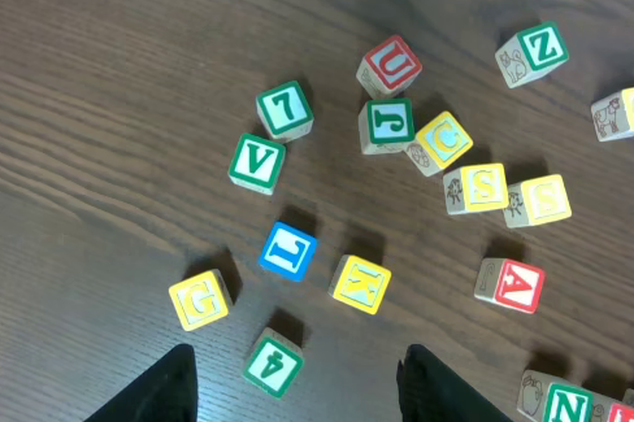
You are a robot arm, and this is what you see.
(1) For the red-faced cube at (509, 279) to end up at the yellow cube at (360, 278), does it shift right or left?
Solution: left
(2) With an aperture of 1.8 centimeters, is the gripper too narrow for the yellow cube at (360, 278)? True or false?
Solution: true
